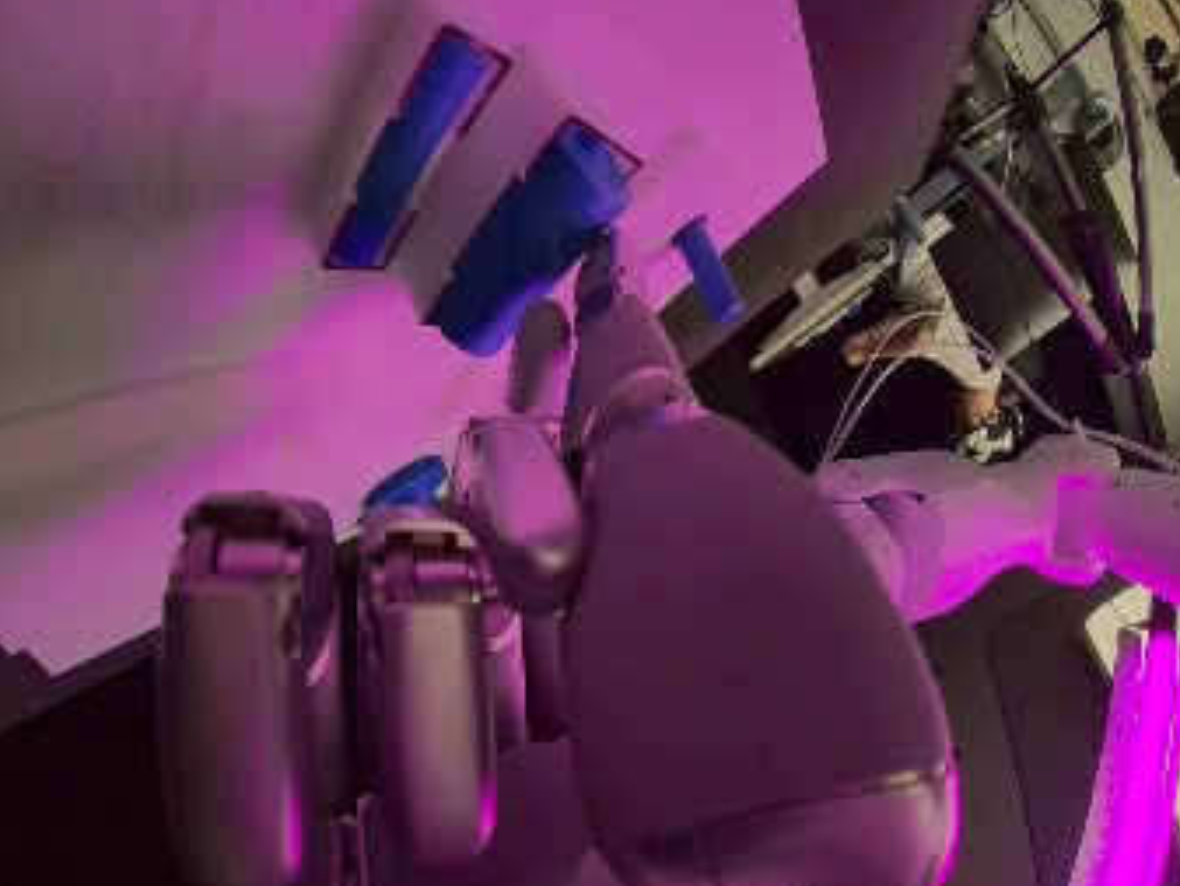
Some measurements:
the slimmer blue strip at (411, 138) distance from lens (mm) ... 82
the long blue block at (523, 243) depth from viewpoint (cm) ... 11.3
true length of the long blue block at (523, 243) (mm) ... 62
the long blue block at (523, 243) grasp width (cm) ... 2.3
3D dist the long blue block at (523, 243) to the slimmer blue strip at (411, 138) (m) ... 0.037
